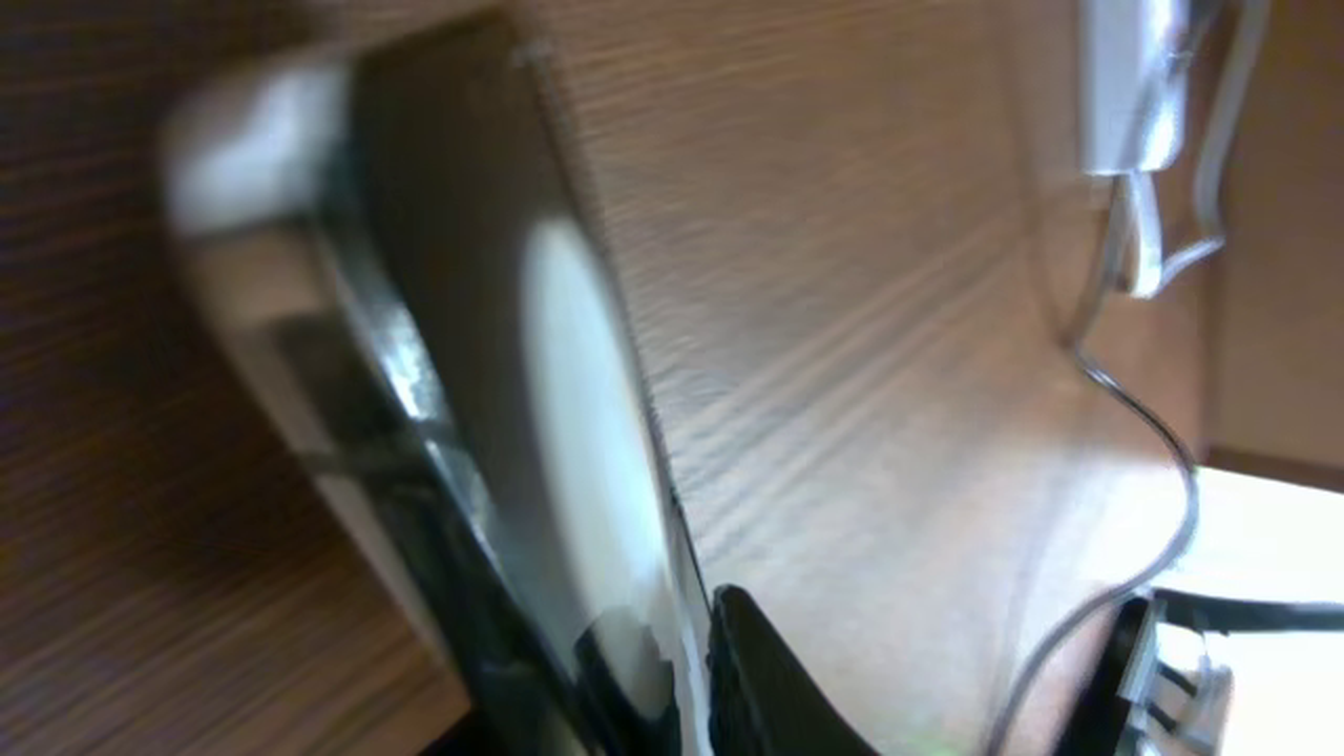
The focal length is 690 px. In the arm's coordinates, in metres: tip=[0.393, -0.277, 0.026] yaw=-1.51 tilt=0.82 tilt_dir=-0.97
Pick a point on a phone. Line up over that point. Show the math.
Phone: pixel (393, 261)
Spot straight below the gripper: (516, 549)
Gap right in the picture ≈ -0.029 m
Gap up in the picture ≈ 0.049 m
Picture right, in the arm's axes = (cos(yaw), sin(yaw)) = (cos(-1.51), sin(-1.51)) = (0.061, -0.998)
Picture up, in the arm's axes = (-sin(yaw), cos(yaw)) = (0.998, 0.061)
Move = gap right × picture right + gap up × picture up = -0.029 × (0.061, -0.998) + 0.049 × (0.998, 0.061) = (0.047, 0.032) m
Goal = tip + move = (0.393, -0.277) + (0.047, 0.032) = (0.440, -0.245) m
Distance to move = √(0.047² + 0.032²) = 0.057 m
Lined up already (within 0.02 m)? 0.057 ≥ 0.02, so no
